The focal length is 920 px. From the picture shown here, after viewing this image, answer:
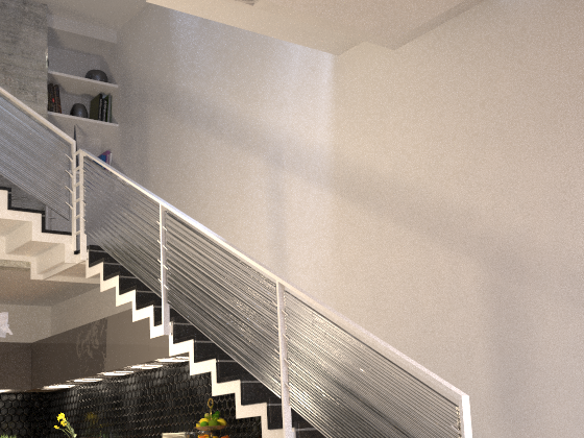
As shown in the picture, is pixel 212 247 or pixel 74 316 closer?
pixel 212 247

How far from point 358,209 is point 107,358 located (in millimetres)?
3489

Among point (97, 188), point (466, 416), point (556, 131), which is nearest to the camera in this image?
point (466, 416)

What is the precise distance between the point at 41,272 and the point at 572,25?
5.64 meters

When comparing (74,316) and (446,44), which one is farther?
(74,316)

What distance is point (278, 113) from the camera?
7.59 metres

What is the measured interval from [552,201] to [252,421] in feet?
10.9

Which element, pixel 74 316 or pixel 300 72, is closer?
pixel 300 72

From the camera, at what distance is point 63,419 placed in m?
10.1

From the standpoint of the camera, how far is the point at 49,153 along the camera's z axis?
8.40 meters

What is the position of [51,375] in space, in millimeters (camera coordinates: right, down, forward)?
(-2570, 1687, 9999)

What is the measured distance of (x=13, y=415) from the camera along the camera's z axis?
10588 mm

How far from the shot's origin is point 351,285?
6.58 metres

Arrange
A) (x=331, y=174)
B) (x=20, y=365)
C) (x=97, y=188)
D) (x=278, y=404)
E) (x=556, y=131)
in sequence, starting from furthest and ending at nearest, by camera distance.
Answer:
(x=20, y=365) > (x=97, y=188) > (x=331, y=174) > (x=278, y=404) > (x=556, y=131)

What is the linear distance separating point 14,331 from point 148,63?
11.7ft

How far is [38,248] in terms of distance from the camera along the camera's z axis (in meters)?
8.69

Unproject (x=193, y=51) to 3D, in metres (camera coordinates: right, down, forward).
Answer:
(-0.92, -1.57, 8.89)

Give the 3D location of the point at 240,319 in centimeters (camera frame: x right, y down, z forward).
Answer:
(-33, 65, 597)

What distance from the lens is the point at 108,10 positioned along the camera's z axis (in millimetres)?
9922

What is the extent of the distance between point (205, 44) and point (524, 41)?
154 inches

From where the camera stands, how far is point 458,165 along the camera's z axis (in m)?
5.84

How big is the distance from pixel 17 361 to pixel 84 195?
3.10 meters

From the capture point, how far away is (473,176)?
18.8 feet
